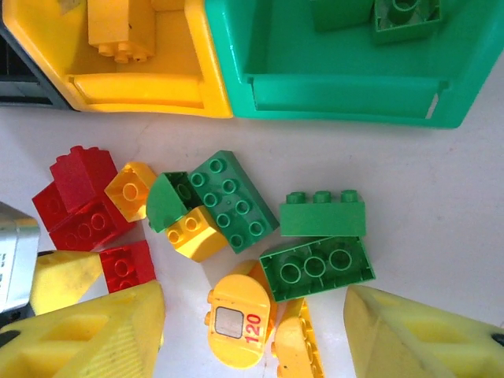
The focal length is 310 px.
In terms of horizontal position, does the yellow brick at (119, 27) sit left of the gripper? (yes/no)
Answer:
yes
In the photo, is the upturned green brick at (319, 268) right or left of the yellow brick at (119, 27)?
Answer:
right
Toward which side of the frame must the green bin at (339, 94) be moved to get to the yellow bin at (135, 88)? Say left or right.
Answer:
left
